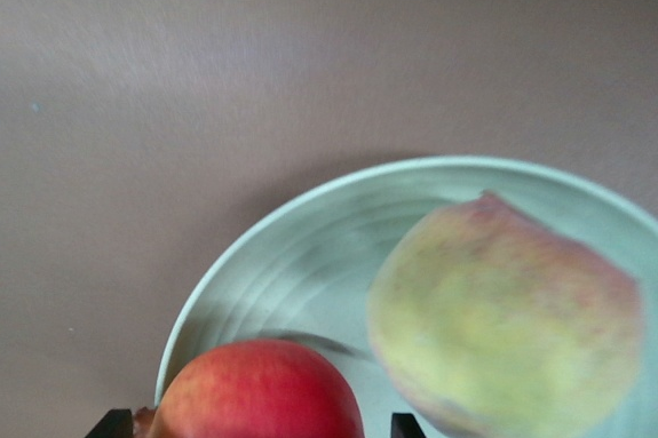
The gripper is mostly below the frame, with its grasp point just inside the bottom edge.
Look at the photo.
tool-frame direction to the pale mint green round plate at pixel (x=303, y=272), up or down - Up.
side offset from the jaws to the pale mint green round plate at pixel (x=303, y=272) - Right: 0.015 metres.
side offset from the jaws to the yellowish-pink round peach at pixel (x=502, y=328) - Right: 0.062 metres.
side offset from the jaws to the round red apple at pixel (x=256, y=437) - Left: 0.001 metres.
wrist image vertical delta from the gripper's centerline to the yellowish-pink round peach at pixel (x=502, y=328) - Up: 0.049 metres.
